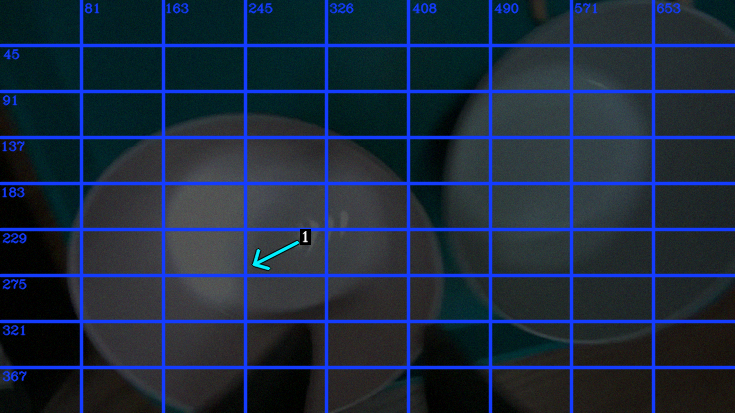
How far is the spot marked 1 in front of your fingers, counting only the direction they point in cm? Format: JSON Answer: {"estimate_cm": 6.1}
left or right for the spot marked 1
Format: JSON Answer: {"estimate": "left"}
